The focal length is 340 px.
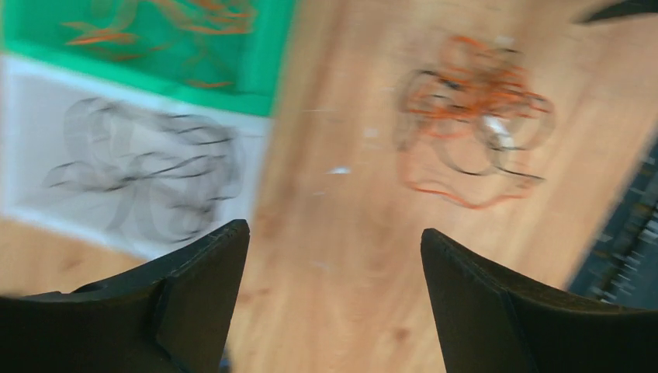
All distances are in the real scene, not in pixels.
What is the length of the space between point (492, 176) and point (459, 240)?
0.208 ft

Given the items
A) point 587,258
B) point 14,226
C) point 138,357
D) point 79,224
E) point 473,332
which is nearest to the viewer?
point 138,357

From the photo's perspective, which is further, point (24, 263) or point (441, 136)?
point (24, 263)

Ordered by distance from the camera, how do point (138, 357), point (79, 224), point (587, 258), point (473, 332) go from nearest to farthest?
point (138, 357), point (473, 332), point (79, 224), point (587, 258)

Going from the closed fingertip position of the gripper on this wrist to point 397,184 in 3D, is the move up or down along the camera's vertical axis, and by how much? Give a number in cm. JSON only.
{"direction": "up", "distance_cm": 2.3}

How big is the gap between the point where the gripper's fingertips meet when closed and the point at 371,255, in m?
0.172

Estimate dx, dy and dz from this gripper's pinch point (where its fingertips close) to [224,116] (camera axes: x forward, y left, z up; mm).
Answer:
(87, 77, 70)

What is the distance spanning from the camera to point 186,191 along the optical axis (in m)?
0.312

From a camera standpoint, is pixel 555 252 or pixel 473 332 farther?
pixel 555 252

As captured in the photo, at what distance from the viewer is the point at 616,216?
0.284 m

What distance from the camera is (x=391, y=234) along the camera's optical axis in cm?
30.6

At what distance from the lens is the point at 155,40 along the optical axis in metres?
0.284

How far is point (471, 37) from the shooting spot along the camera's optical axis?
263mm

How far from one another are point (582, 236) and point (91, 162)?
43.6 cm

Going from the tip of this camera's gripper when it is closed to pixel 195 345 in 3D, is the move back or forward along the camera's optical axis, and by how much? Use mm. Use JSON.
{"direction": "back", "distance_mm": 52}

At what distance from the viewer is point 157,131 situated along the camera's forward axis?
30.1 cm

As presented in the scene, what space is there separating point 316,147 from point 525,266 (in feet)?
0.708

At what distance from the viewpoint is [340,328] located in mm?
333

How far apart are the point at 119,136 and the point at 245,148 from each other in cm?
13.7

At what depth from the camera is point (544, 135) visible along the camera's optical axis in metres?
0.273

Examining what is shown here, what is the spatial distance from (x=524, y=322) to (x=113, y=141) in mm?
346

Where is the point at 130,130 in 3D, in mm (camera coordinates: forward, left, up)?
(303, 186, 54)

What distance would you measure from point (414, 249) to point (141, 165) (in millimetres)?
265

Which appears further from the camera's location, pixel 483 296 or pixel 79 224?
pixel 79 224

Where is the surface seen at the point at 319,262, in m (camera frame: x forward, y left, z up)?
(0.320, 0.015, -0.069)

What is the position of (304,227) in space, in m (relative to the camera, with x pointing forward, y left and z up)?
(0.313, 0.028, -0.035)

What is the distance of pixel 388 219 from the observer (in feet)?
0.994
